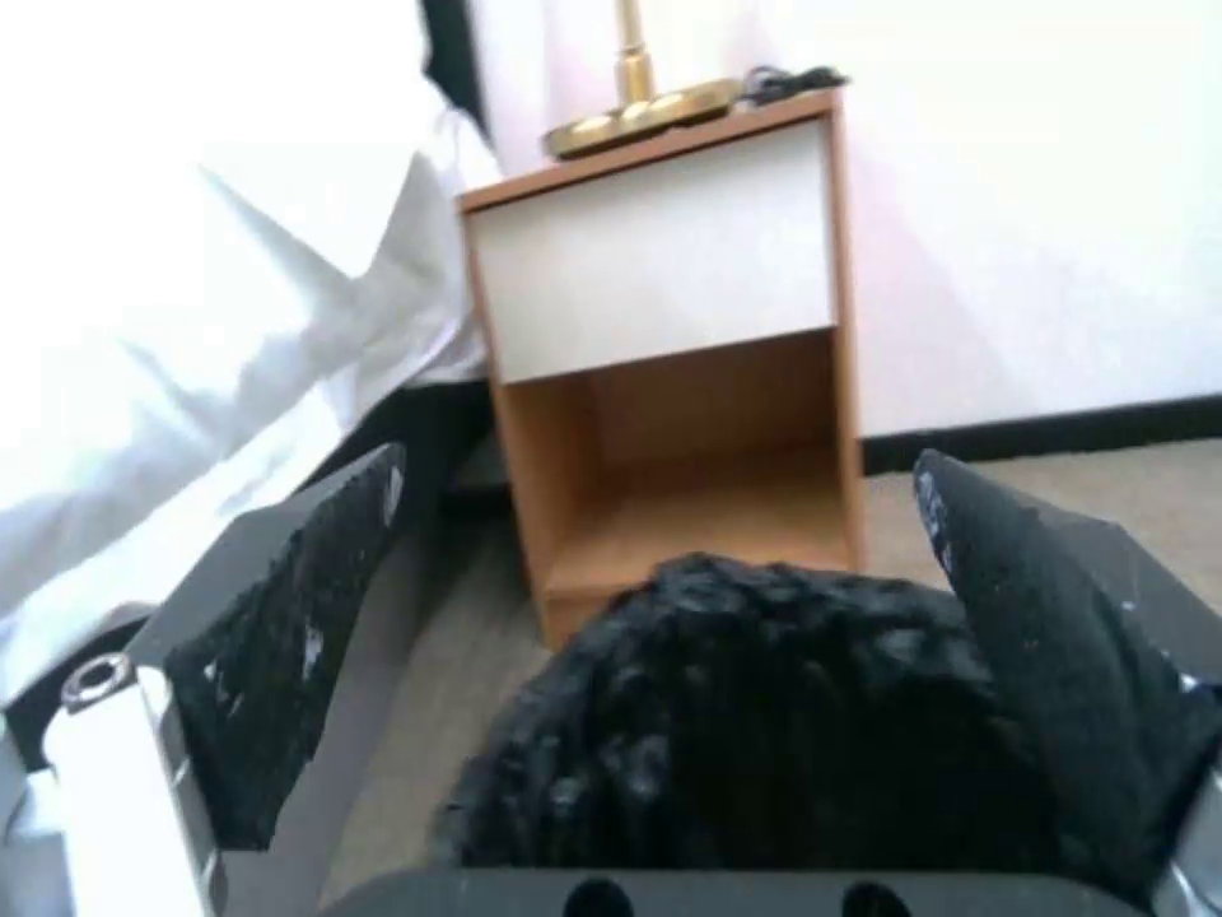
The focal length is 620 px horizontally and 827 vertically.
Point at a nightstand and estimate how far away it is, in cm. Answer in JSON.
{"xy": [663, 278], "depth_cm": 62.8}
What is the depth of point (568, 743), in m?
0.29
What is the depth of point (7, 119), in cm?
32.8
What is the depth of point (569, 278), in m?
0.65
